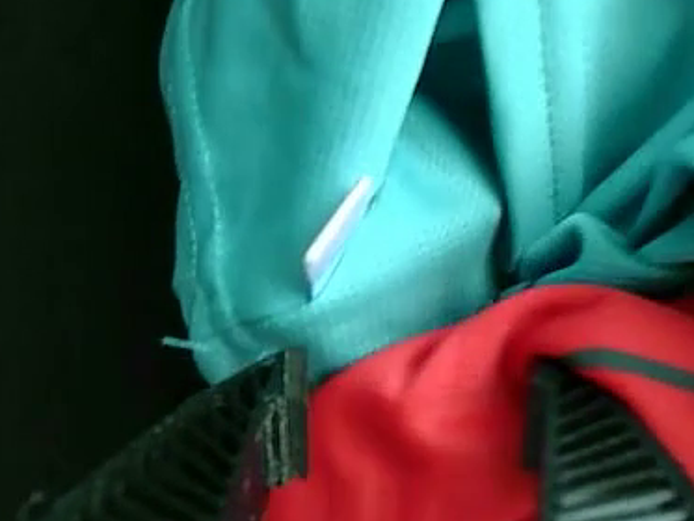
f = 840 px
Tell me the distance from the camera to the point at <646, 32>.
13.6 centimetres
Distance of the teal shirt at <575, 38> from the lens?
13.3 centimetres
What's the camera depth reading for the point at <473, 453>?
12.9 centimetres
